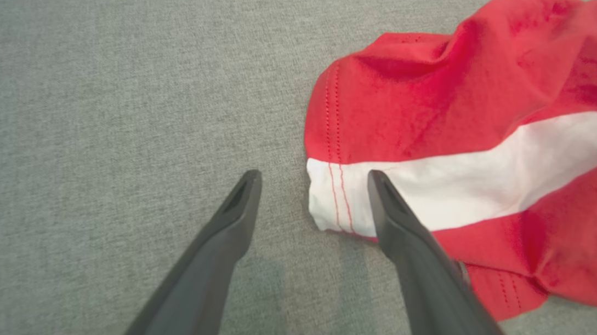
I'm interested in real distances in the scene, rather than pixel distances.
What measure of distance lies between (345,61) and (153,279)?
0.420 feet

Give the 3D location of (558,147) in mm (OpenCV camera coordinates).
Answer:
(116, -9, 113)

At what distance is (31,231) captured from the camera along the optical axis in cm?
11.3

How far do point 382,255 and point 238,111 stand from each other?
9.9 centimetres

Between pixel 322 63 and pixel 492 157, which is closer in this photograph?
pixel 492 157

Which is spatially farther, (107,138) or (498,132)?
(107,138)

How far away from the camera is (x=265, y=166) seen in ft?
0.42

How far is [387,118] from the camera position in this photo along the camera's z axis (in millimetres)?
123

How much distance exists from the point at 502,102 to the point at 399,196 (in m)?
0.07

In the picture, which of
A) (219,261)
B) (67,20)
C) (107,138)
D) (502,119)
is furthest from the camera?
(67,20)

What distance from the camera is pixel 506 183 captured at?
11.2 cm

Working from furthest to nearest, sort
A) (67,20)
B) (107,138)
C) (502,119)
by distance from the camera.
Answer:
1. (67,20)
2. (107,138)
3. (502,119)

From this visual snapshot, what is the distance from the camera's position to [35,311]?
0.341ft

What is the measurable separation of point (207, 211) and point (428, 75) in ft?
0.39

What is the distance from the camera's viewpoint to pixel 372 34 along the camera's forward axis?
165 mm

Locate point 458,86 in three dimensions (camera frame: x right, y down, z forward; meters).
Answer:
(0.069, -0.035, 0.113)

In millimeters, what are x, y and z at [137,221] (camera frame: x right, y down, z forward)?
(-70, 24, 117)

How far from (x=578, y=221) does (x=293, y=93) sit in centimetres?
13.7

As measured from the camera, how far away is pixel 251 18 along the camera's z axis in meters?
0.16

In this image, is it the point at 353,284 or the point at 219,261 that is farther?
the point at 353,284

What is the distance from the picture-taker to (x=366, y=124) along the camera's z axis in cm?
12.3

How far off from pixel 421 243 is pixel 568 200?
8.6cm

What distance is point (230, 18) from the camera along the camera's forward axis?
160 millimetres
